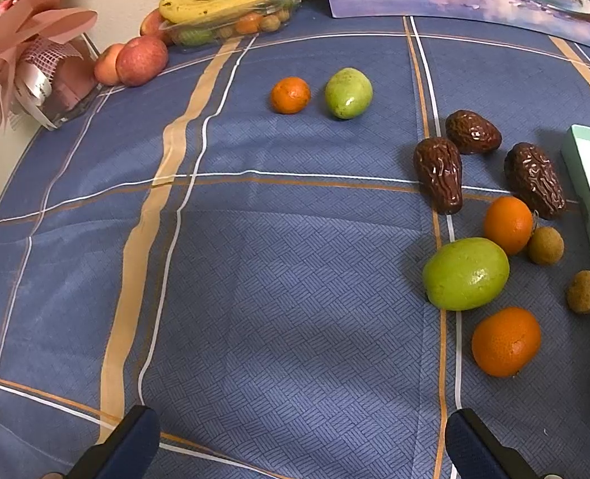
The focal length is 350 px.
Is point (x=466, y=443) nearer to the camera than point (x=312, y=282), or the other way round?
Point (x=466, y=443) is closer to the camera.
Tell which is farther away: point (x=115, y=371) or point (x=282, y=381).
That would be point (x=115, y=371).
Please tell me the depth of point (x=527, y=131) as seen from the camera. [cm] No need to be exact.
23 centimeters, roughly.
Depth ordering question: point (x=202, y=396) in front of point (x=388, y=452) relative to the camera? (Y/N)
N
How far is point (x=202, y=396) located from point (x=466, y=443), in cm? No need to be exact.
Approximately 16 centimeters.
